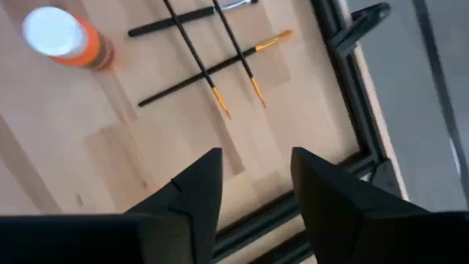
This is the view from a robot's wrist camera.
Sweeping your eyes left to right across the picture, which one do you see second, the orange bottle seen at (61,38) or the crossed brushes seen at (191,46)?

the crossed brushes

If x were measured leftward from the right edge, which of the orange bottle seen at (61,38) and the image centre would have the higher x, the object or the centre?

the object

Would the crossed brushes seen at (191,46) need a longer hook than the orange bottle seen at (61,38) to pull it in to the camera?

yes

